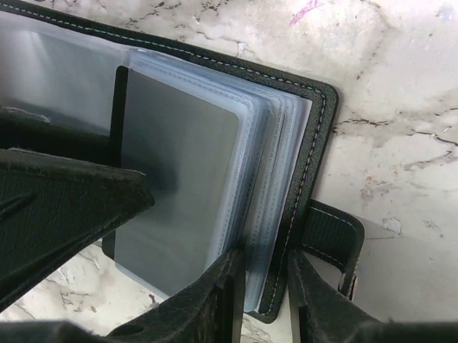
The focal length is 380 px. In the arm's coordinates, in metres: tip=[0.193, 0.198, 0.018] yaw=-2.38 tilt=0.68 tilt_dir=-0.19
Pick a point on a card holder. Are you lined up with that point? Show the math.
Card holder: pixel (320, 231)
Where the gripper would land, going straight down: (264, 257)
Gap right in the image ≈ 0.021 m
Gap up in the image ≈ 0.013 m
Image right, in the arm's axes = (cos(yaw), sin(yaw)) = (cos(-2.38), sin(-2.38)) = (-0.724, -0.690)
Image up, in the arm's axes = (-sin(yaw), cos(yaw)) = (0.690, -0.724)
Move = gap right × image right + gap up × image up = 0.021 × (-0.724, -0.690) + 0.013 × (0.690, -0.724) = (-0.006, -0.024) m
New position = tip + move = (0.193, 0.198) + (-0.006, -0.024) = (0.187, 0.174) m
Distance to move = √((-0.006)² + (-0.024)²) = 0.025 m
Lined up (within 0.02 m)? 0.025 ≥ 0.02, so no
